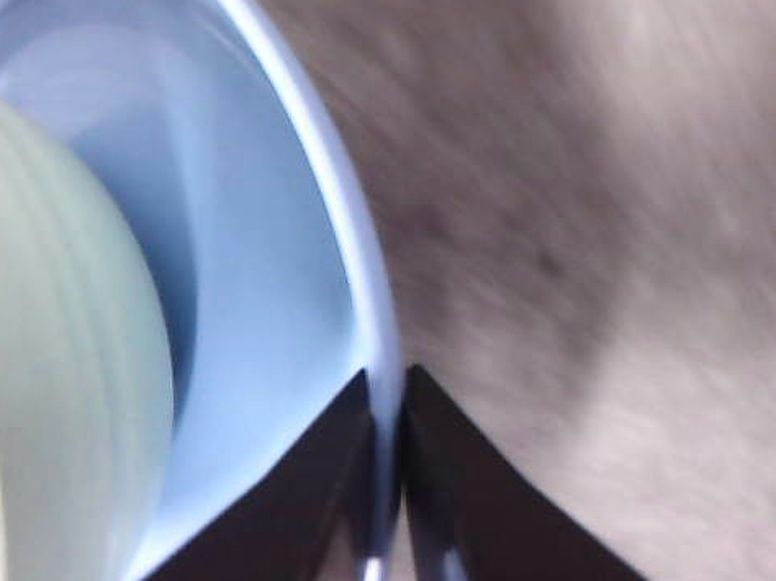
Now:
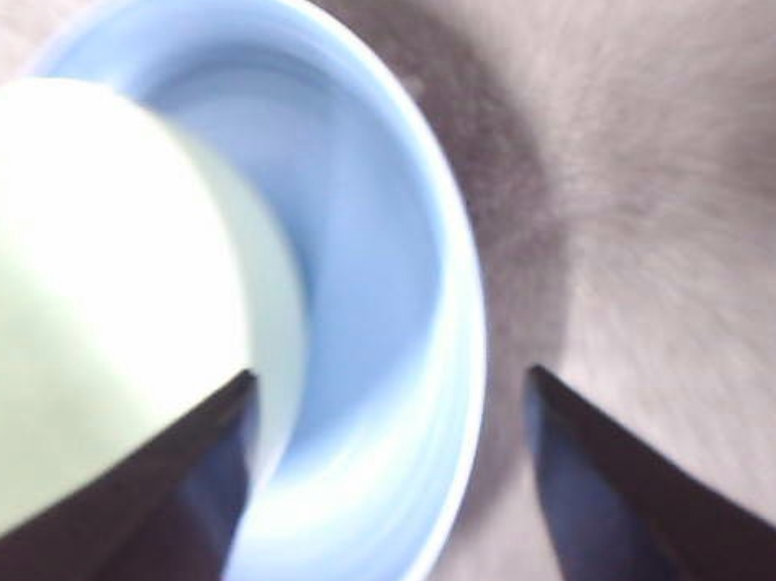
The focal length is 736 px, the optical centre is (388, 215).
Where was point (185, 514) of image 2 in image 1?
on the gripper
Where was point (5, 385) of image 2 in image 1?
out of view
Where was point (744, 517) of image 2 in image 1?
on the gripper
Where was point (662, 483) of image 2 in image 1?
on the gripper
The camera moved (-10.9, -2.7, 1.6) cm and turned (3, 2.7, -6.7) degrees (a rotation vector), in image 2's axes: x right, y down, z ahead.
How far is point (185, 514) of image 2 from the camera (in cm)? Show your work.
Match in image 1: it moves with the camera, so can't triangulate
Depth ≈ 9.0 cm
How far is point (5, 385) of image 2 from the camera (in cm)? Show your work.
Match in image 1: out of view, so can't triangulate
Depth ≈ 23.2 cm
